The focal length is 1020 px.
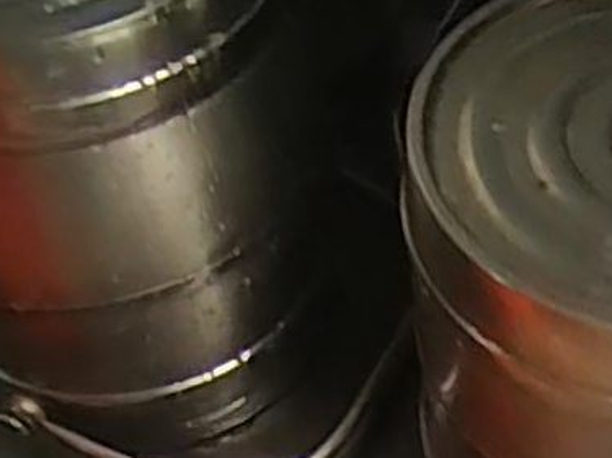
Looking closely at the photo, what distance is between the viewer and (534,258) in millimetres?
219

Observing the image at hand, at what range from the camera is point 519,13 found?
0.27m

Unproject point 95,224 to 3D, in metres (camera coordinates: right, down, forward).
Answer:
(-0.055, -0.001, 0.293)

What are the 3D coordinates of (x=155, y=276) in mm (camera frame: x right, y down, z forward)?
(-42, 14, 307)

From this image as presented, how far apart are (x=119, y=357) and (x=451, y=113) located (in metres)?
0.15

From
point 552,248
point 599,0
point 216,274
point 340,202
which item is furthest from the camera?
point 340,202

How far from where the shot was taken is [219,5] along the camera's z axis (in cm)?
27.2

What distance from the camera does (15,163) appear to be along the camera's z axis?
28.3 centimetres

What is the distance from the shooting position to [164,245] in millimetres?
302

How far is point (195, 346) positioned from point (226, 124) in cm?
8.5

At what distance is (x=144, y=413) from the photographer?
377mm

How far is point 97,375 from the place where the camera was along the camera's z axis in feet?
1.15

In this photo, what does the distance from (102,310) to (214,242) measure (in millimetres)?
38

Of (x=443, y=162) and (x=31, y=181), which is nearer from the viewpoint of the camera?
(x=443, y=162)

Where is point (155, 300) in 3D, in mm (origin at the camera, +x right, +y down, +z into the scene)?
(-43, 21, 314)

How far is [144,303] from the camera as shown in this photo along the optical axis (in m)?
0.31

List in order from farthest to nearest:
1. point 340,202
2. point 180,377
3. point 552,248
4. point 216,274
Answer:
point 340,202 > point 180,377 > point 216,274 > point 552,248

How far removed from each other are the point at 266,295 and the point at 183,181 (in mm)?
69

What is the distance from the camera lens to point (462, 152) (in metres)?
0.24

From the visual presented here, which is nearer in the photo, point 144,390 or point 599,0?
point 599,0

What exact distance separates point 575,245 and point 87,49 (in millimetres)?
127

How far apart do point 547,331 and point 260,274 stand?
0.14 m

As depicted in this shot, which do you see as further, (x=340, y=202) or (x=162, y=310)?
(x=340, y=202)
